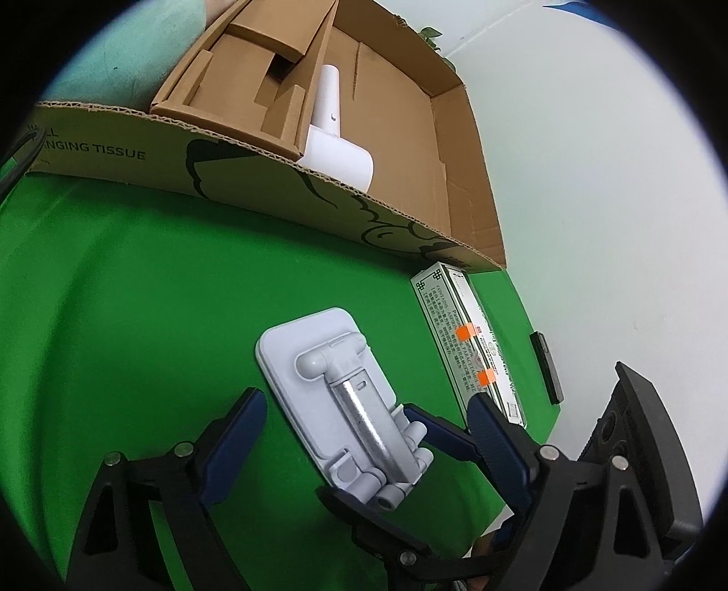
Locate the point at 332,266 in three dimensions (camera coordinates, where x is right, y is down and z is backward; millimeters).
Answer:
(-24, -34, -195)

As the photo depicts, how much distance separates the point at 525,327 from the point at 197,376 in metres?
0.588

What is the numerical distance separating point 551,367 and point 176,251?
24.85 inches

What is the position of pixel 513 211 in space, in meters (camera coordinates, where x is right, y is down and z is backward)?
(0.396, -0.280, -0.652)

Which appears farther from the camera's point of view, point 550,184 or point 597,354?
point 550,184

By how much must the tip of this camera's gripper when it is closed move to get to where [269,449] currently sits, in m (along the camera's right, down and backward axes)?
(-0.045, 0.027, 0.018)

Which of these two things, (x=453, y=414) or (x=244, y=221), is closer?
(x=244, y=221)

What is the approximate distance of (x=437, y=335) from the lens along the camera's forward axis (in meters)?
0.240

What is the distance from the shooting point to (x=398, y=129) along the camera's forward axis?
29.3 centimetres

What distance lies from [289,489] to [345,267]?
0.151m

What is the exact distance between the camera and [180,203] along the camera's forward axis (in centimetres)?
12.7

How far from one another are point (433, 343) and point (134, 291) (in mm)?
221

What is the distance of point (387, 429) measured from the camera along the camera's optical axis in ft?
0.424

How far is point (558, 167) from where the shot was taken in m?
0.542

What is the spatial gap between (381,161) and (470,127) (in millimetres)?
198

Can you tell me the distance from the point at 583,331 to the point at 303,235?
0.623 meters

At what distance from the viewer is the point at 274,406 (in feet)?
0.410

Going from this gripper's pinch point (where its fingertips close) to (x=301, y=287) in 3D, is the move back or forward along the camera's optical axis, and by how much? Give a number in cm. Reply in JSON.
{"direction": "forward", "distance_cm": 3.8}

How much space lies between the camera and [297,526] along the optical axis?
0.100 m

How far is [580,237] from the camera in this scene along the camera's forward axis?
508mm

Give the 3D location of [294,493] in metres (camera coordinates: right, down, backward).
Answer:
(-0.034, 0.084, -0.109)

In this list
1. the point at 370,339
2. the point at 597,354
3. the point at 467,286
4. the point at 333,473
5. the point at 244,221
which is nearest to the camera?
the point at 333,473

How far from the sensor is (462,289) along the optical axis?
0.810 feet

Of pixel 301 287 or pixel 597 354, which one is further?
pixel 597 354

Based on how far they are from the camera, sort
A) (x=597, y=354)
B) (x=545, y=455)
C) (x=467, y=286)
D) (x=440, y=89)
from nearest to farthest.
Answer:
1. (x=545, y=455)
2. (x=467, y=286)
3. (x=440, y=89)
4. (x=597, y=354)

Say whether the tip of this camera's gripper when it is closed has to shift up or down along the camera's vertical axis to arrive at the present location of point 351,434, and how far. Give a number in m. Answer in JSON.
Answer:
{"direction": "down", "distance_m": 0.025}

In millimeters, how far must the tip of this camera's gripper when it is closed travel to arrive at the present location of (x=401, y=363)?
74
